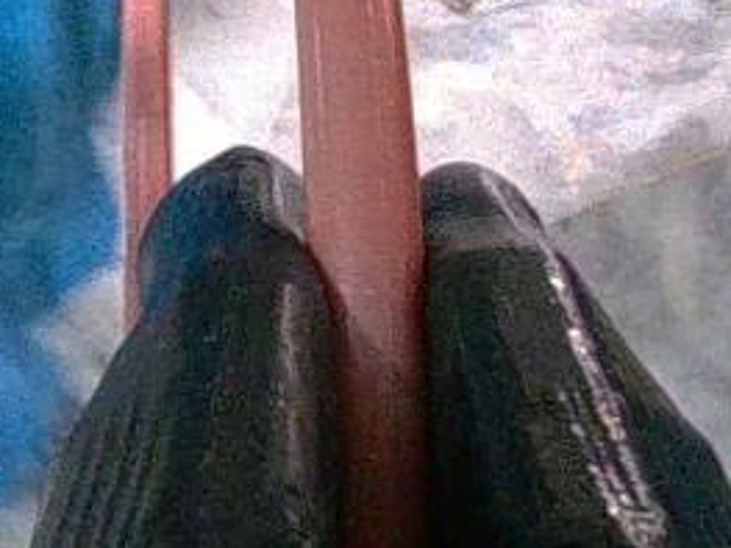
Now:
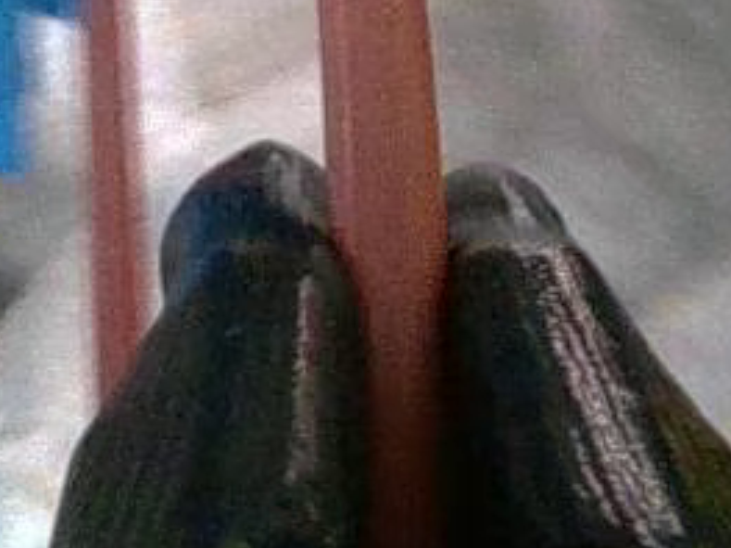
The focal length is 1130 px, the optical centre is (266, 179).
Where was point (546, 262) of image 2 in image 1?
on the gripper
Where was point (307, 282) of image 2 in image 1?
on the gripper
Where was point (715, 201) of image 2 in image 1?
out of view
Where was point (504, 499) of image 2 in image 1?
on the gripper
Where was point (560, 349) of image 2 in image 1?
on the gripper
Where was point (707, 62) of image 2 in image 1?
out of view
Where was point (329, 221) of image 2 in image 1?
on the gripper
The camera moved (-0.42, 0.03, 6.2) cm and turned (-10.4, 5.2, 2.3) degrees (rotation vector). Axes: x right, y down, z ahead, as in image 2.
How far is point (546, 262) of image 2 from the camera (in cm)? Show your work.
In image 1: it moves with the camera, so can't triangulate
Estimated depth ≈ 7.4 cm
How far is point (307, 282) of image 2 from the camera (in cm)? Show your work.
In image 1: it moves with the camera, so can't triangulate
Estimated depth ≈ 7.0 cm
